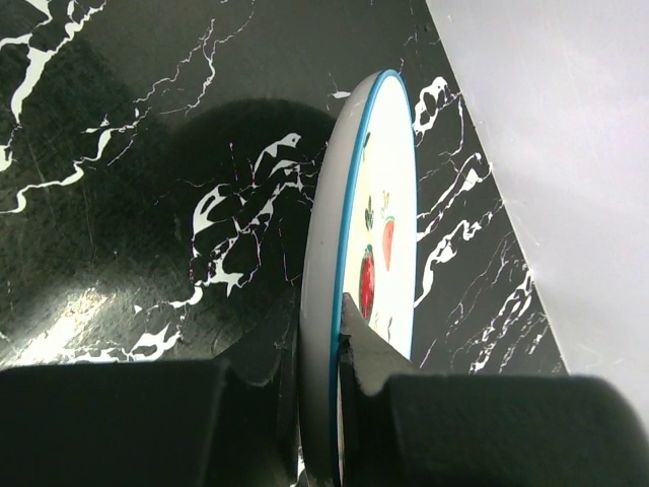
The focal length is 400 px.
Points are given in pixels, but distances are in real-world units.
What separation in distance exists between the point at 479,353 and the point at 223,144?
310 millimetres

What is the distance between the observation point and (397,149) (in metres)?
0.223

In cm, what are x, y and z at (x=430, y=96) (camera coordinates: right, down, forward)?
(7.2, -10.4, 27.2)

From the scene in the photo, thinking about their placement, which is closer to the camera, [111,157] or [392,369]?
[392,369]

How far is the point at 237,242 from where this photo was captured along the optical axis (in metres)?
0.215

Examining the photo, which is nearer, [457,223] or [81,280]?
[81,280]

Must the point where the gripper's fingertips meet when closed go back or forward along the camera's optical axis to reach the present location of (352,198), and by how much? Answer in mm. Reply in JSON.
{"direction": "back", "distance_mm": 39}

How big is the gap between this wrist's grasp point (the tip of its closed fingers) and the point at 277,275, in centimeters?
8.8

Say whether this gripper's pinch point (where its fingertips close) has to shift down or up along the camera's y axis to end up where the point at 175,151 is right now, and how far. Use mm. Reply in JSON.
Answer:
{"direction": "up", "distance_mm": 65}

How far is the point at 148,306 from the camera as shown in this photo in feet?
0.639

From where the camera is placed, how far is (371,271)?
0.232 meters

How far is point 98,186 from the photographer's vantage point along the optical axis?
0.564ft

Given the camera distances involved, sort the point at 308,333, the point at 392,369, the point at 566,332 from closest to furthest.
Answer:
the point at 392,369, the point at 308,333, the point at 566,332

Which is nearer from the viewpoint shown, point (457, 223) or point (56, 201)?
point (56, 201)

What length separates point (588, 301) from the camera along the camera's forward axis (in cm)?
37.6

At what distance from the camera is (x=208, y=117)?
19.2 cm

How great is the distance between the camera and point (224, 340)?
22.3 centimetres

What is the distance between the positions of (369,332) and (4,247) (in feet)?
0.504

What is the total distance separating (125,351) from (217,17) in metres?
0.166

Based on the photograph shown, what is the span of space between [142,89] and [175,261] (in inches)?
3.17

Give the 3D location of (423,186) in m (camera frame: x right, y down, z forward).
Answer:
(0.070, -0.044, 0.286)

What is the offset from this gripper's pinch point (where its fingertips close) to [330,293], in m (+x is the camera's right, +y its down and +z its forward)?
(0.003, -0.007, -0.047)

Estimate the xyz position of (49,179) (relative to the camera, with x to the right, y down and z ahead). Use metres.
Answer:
(-0.114, -0.028, 0.161)

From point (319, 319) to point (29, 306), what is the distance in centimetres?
14.1

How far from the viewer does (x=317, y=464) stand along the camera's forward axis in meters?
0.098

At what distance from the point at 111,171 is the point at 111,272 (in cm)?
4.6

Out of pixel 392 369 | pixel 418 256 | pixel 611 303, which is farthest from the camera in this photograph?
pixel 611 303
